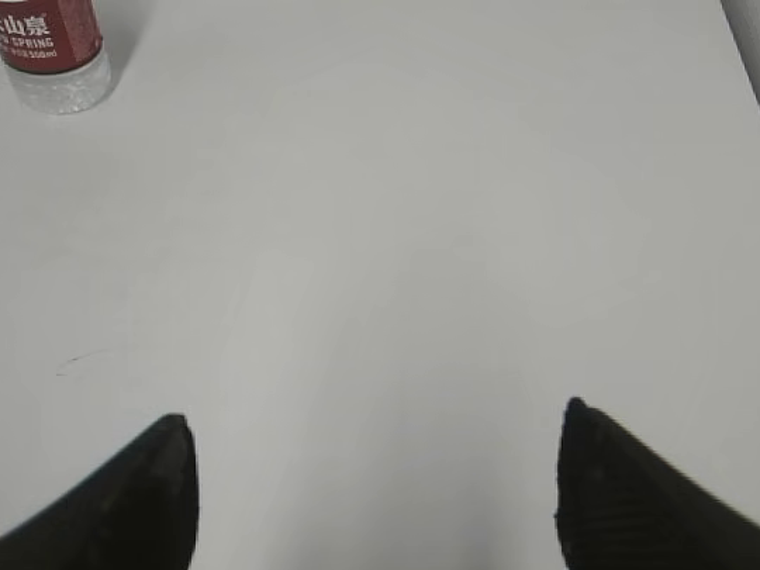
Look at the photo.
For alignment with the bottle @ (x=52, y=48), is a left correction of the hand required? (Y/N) Y
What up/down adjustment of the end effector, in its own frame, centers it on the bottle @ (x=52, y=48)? up 4.3 centimeters
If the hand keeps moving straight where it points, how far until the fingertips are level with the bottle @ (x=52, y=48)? 36.9 centimeters
